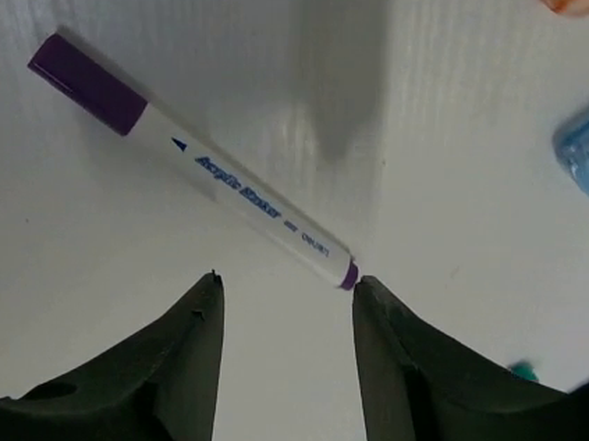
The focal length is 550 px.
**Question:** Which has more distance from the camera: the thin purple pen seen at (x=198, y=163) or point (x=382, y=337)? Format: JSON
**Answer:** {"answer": "thin purple pen seen at (x=198, y=163)"}

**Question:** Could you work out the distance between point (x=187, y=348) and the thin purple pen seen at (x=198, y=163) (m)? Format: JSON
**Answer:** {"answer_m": 0.079}

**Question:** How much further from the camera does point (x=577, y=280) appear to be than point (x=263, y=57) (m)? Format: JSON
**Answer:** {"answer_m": 0.059}

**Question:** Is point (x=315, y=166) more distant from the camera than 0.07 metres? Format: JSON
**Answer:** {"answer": true}

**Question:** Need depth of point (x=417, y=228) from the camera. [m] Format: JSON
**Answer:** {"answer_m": 0.190}

